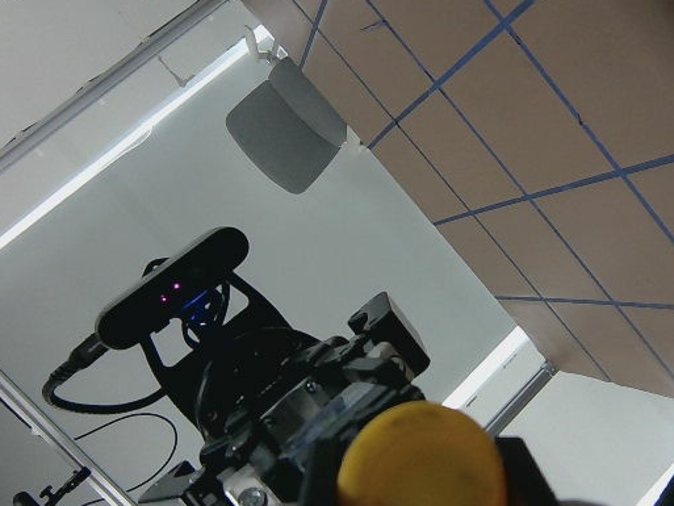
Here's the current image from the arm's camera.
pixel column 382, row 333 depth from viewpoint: 26.0 centimetres
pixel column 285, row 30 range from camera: 131.8 centimetres
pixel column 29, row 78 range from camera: 246.1 centimetres
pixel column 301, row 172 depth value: 225.0 centimetres
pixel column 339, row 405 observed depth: 24.3 centimetres
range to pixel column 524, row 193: 100.1 centimetres
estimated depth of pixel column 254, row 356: 30.0 centimetres
